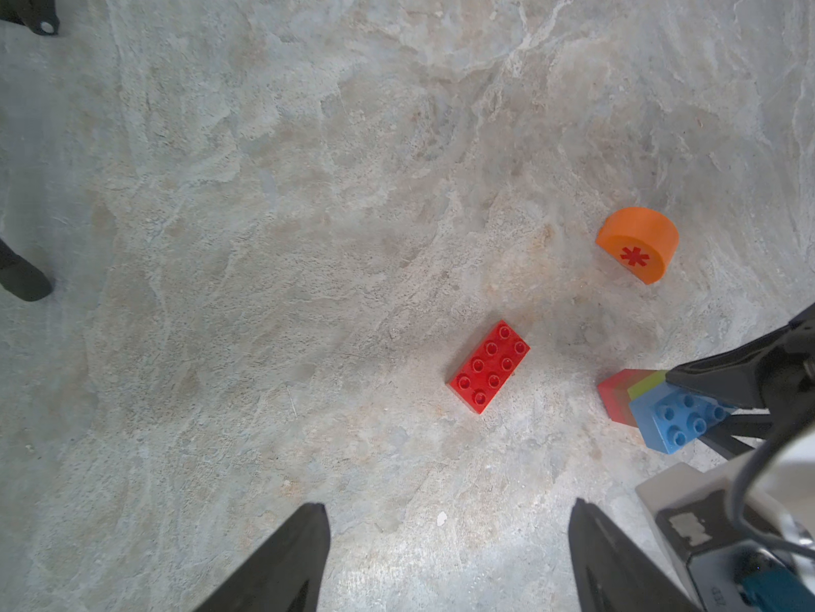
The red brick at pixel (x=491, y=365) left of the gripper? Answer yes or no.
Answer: no
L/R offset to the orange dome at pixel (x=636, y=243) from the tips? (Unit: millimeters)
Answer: right: 154 mm
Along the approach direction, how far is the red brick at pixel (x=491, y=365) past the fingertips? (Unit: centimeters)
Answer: about 15.0 cm
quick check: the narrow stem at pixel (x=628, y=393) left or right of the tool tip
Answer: right
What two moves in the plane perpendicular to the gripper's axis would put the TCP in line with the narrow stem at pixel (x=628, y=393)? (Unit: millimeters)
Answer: right: 126 mm / down: 64 mm
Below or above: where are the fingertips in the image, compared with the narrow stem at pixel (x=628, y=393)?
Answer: below
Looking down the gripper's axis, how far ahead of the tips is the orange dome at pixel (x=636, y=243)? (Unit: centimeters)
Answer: about 21.8 cm
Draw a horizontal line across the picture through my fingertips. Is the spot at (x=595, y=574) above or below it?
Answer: below
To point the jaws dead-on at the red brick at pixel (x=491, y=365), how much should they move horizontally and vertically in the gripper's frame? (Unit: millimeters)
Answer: right: 29 mm / down: 54 mm
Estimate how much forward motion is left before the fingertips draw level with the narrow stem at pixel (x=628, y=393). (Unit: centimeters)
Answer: about 13.2 cm
